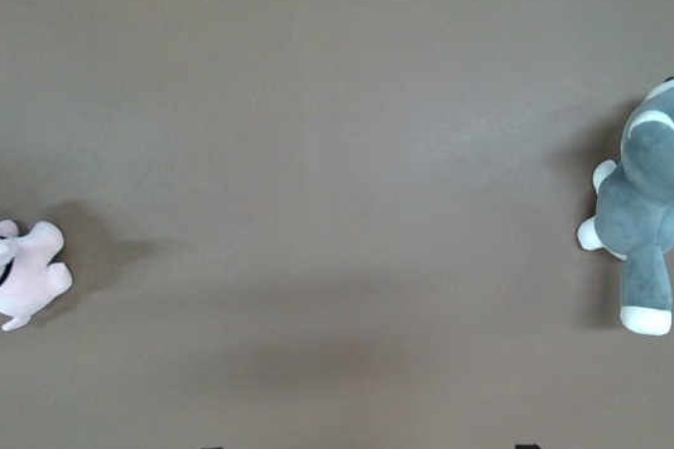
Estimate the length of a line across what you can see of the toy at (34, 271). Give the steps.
Actual span ≈ 11.1 cm
Edges: (34, 226), (34, 314)
Apparent span = 314 - 226 = 88 px
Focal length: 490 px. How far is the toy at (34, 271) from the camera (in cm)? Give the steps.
Distance = focal length * actual span / apparent span = 490 * 11.1 / 88 = 61.8 cm
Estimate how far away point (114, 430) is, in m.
0.682
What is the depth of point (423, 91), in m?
0.598
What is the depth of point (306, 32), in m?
0.589
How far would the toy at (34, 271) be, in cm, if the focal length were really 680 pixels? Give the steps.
Distance = focal length * actual span / apparent span = 680 * 11.1 / 88 = 85.8 cm
